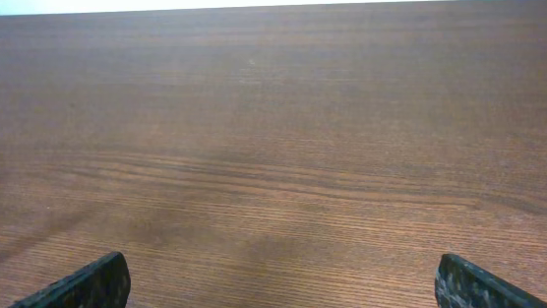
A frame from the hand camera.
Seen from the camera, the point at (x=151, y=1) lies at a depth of 622 millimetres.
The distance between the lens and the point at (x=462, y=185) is 266 millimetres.
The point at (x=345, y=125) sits 336 millimetres from the camera.
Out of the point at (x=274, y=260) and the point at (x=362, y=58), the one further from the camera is the point at (x=362, y=58).
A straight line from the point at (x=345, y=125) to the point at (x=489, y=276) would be 270 millimetres long.
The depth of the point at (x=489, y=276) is 73 millimetres.
